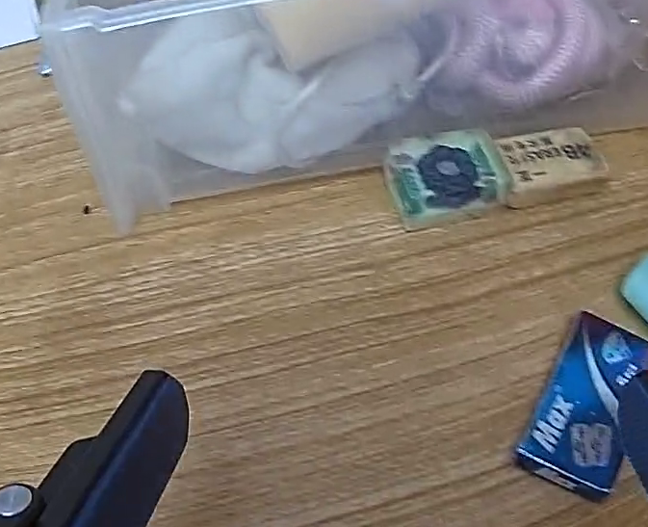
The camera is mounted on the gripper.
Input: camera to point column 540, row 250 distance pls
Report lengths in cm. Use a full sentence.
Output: The z-distance from the camera to point column 540, row 250 is 17.6 centimetres.
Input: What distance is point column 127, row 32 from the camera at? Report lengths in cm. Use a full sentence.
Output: From where the picture was taken, point column 127, row 32 is about 12.5 centimetres away.
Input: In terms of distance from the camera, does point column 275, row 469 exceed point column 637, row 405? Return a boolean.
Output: true
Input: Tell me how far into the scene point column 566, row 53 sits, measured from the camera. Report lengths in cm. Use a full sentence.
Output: The photo places point column 566, row 53 at a depth of 16.5 centimetres.
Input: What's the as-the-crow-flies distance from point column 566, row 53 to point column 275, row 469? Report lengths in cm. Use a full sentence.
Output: Measured point to point, point column 566, row 53 and point column 275, row 469 are 14.8 centimetres apart.
